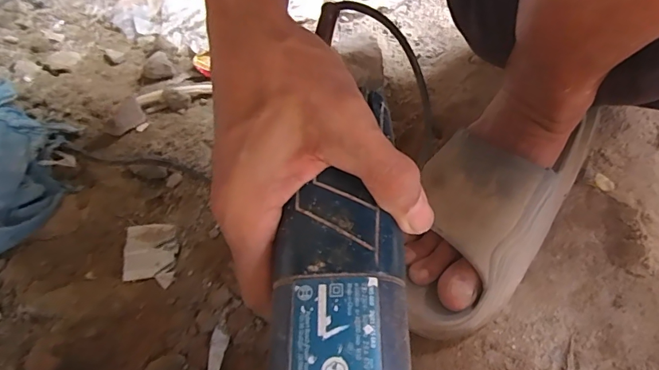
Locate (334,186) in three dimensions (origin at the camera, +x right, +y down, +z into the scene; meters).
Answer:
(0.003, 0.001, 0.203)

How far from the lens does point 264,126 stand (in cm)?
19.6

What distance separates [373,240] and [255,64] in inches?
3.64

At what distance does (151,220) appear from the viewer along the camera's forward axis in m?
0.43

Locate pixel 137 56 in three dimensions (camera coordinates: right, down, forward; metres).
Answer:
(-0.229, -0.154, 0.576)

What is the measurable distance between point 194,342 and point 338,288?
0.725 feet

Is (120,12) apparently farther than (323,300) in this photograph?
Yes

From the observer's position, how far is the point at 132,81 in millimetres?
549

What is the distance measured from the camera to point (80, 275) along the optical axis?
1.299 ft

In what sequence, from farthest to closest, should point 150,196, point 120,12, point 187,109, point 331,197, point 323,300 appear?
1. point 120,12
2. point 187,109
3. point 150,196
4. point 331,197
5. point 323,300

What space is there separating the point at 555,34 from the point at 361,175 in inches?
5.21

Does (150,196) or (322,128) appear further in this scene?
(150,196)

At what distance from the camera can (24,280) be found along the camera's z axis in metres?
0.39

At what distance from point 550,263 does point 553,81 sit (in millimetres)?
165

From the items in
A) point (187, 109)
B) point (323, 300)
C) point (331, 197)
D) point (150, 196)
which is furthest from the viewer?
point (187, 109)

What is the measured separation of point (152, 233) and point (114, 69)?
25.0 centimetres

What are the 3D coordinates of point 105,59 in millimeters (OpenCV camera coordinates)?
(-265, -148, 576)

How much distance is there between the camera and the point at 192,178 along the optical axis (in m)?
0.46

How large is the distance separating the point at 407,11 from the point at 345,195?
1.649 feet

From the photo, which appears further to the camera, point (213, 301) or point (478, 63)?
point (478, 63)

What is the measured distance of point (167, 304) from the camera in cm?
37.2

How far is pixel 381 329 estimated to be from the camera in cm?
17.3

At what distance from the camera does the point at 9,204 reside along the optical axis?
1.354 feet
